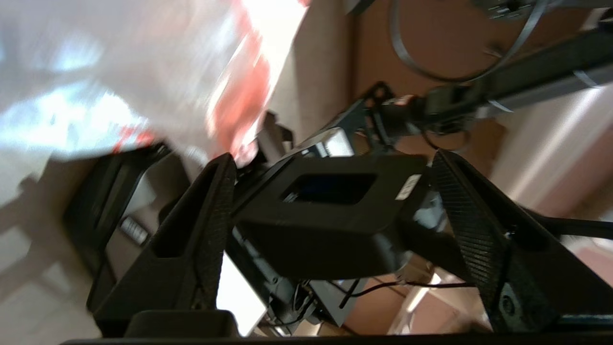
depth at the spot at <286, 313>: 494 millimetres
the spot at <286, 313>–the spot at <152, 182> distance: 304 millimetres
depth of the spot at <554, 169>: 634 millimetres
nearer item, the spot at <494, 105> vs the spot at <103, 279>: the spot at <494, 105>
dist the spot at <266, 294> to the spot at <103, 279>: 304 millimetres
